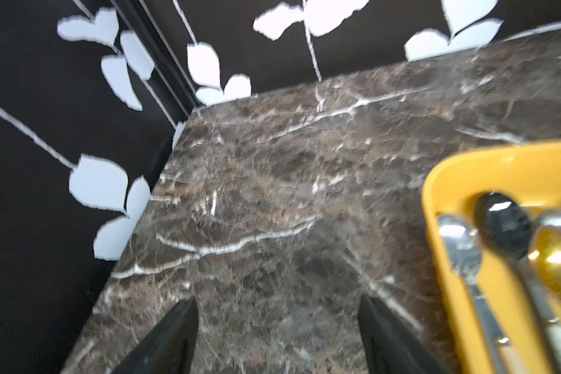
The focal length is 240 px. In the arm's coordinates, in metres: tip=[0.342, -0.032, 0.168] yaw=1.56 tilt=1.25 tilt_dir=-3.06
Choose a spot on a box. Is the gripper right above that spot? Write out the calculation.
Box: at (431, 192)
Going straight down, the gripper lands at: (326, 367)
Offset right in the image ≈ 0.113 m
Offset up in the image ≈ 0.100 m
Image right, in the arm's axes = (cos(yaw), sin(yaw)) = (cos(1.56), sin(1.56)) = (0.011, 1.000)
Image up, in the arm's axes = (-sin(yaw), cos(yaw)) = (-1.000, 0.011)
Move = offset right × image right + offset up × image up = 0.113 × (0.011, 1.000) + 0.100 × (-1.000, 0.011) = (-0.099, 0.114) m
Target = tip + move = (0.342, -0.032) + (-0.099, 0.114) = (0.243, 0.082) m
Distance to move = √((-0.099)² + 0.114²) = 0.151 m
Lined up (within 0.02 m)? 0.151 ≥ 0.02, so no
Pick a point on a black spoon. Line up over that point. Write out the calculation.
Black spoon: at (503, 222)
Going straight down, the gripper lands at: (326, 367)
Offset right in the image ≈ 0.166 m
Offset up in the image ≈ 0.082 m
Image right, in the arm's axes = (cos(yaw), sin(yaw)) = (cos(1.56), sin(1.56)) = (0.011, 1.000)
Image up, in the arm's axes = (-sin(yaw), cos(yaw)) = (-1.000, 0.011)
Move = offset right × image right + offset up × image up = 0.166 × (0.011, 1.000) + 0.082 × (-1.000, 0.011) = (-0.080, 0.167) m
Target = tip + move = (0.342, -0.032) + (-0.080, 0.167) = (0.262, 0.135) m
Distance to move = √((-0.080)² + 0.167²) = 0.185 m
Already lined up (within 0.02 m)? 0.185 ≥ 0.02, so no
